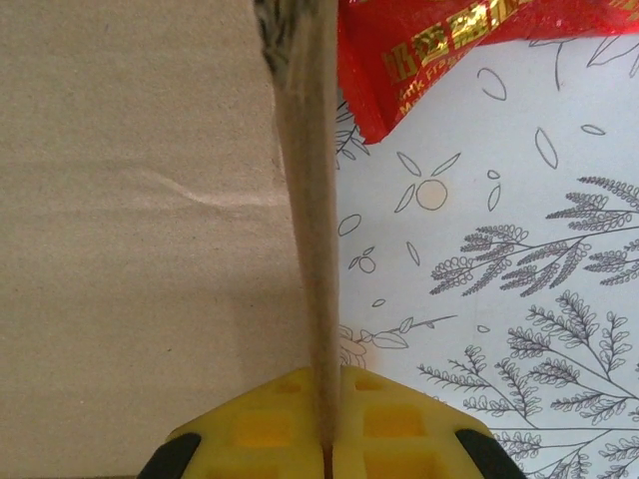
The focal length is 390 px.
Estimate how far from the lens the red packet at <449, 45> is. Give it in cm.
8.8 centimeters.
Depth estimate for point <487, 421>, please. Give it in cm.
About 13.8 centimeters from the camera.
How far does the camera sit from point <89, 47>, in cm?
Around 10.3 centimeters.
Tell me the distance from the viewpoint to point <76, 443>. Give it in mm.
Point <76, 443> sits about 139 millimeters away.
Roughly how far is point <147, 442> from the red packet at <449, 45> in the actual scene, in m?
I'd say 0.157 meters.
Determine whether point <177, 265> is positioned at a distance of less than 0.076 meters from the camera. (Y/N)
N.
